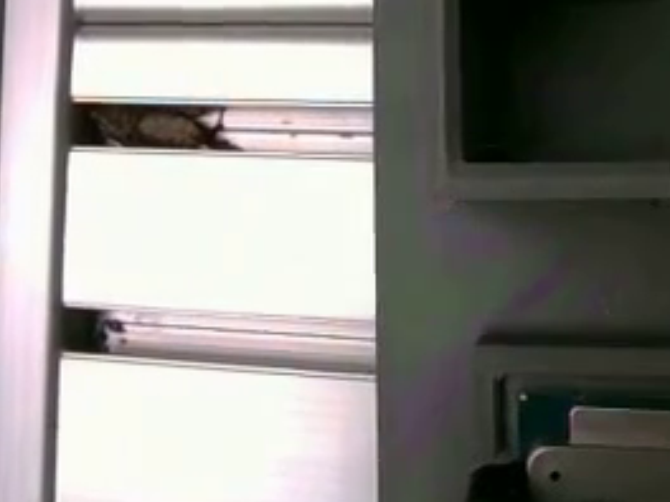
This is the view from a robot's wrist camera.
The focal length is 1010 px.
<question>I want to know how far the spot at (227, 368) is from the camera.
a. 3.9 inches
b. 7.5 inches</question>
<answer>b. 7.5 inches</answer>
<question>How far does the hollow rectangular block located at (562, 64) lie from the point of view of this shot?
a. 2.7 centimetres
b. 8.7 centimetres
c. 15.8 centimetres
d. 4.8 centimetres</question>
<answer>c. 15.8 centimetres</answer>
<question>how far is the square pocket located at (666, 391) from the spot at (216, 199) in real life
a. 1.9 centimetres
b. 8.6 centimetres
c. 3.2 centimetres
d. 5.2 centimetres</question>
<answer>b. 8.6 centimetres</answer>
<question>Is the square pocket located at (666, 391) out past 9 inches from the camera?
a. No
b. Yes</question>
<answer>a. No</answer>
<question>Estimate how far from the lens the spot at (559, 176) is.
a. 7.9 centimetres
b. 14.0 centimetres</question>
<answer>b. 14.0 centimetres</answer>
